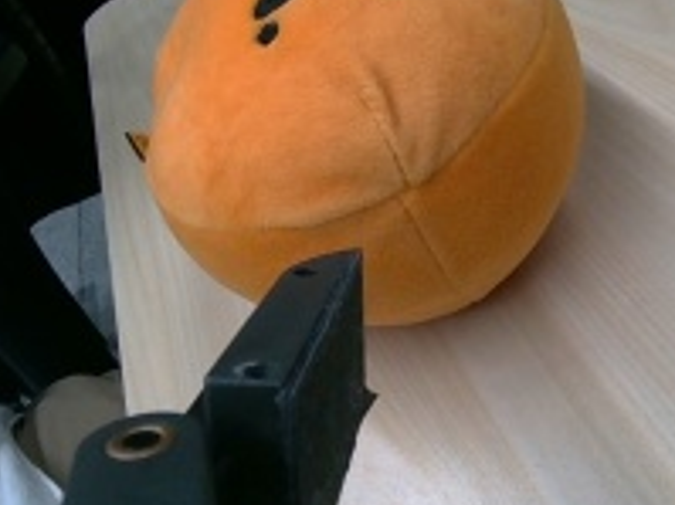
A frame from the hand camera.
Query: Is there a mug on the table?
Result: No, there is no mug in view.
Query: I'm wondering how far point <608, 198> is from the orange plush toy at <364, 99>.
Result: 0.10 m
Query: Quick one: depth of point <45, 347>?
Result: 0.56 m
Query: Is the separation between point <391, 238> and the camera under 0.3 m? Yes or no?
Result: Yes
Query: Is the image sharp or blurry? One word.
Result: Blurry
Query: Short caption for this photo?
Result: Orange plush on a wooden table
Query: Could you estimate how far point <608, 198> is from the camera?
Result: 0.22 m
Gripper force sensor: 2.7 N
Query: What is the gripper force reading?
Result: 2.7 N
